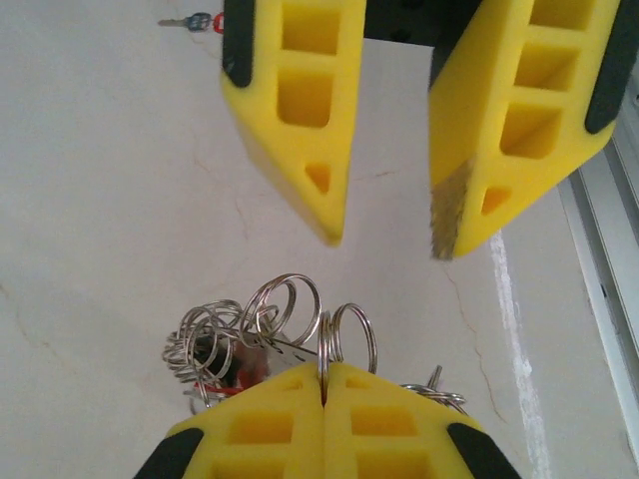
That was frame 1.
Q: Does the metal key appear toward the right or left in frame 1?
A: left
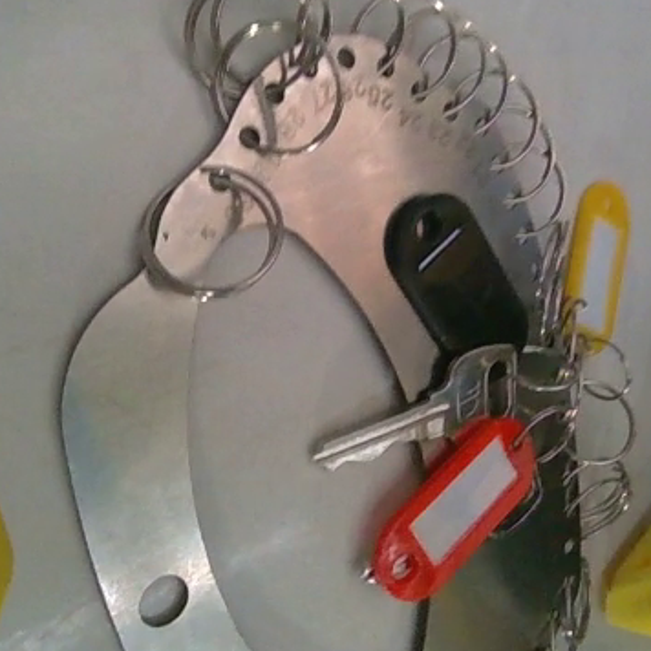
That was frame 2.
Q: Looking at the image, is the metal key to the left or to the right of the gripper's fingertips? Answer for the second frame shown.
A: right
